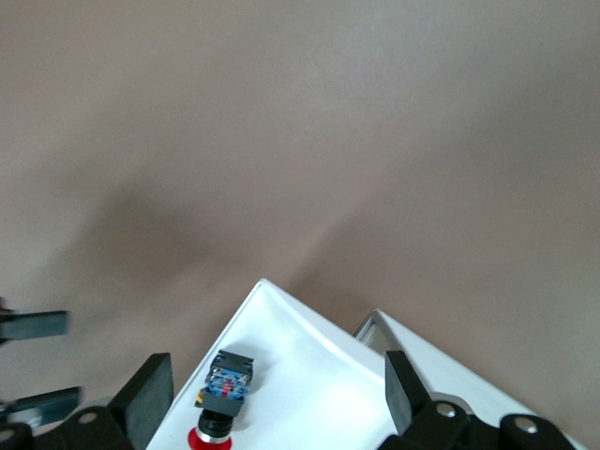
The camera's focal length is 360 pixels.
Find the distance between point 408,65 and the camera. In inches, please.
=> 17 in
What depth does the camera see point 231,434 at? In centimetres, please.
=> 32 cm
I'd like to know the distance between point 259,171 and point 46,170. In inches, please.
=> 10 in
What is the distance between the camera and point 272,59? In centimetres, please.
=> 42 cm
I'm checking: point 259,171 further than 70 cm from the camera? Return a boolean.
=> false
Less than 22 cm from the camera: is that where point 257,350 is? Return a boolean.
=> false
